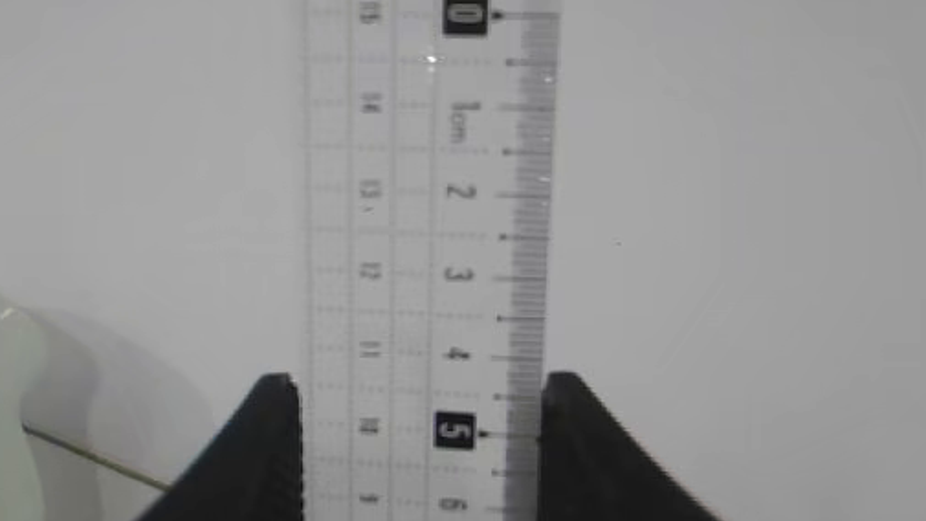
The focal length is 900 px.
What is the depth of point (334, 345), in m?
0.116
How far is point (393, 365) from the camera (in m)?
0.115
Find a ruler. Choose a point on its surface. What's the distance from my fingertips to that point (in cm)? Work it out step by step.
Where the fingertips would meet: at (412, 400), depth ≈ 12.1 cm
Ruler: at (428, 63), depth ≈ 10.9 cm
Forward = object depth − fingertip depth = 10.9 − 12.1 = -1.2 cm
Right of the fingertips ≈ 0.2 cm
Down from the fingertips ≈ -4.3 cm
Total distance = √(forward² + right² + down²) = √((-1.2)² + 0.2² + (-4.3)²) = 4.5 cm
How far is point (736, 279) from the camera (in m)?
0.391
